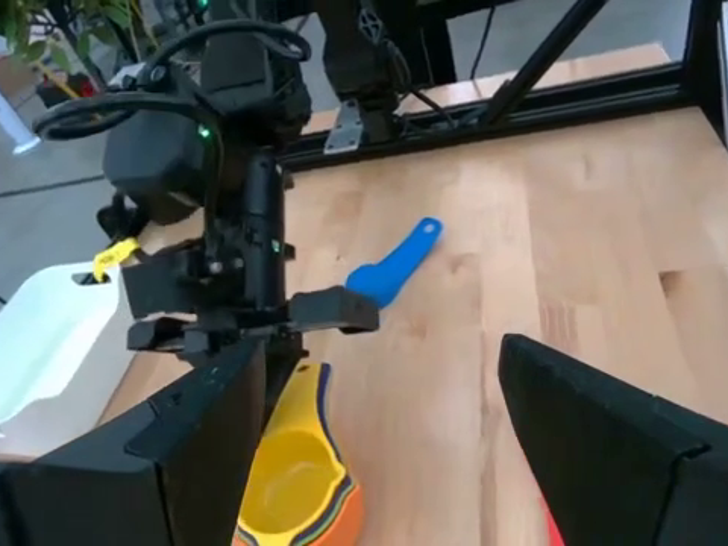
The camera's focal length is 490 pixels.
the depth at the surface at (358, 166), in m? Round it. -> I'd say 0.67 m.
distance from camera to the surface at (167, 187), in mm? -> 260 mm from the camera.
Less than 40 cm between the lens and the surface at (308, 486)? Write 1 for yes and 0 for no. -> 1
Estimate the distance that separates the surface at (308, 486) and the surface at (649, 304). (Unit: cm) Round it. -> It's about 29 cm.
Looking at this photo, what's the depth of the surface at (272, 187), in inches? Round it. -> That's 13 in.
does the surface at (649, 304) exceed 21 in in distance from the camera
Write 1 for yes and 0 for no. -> 0
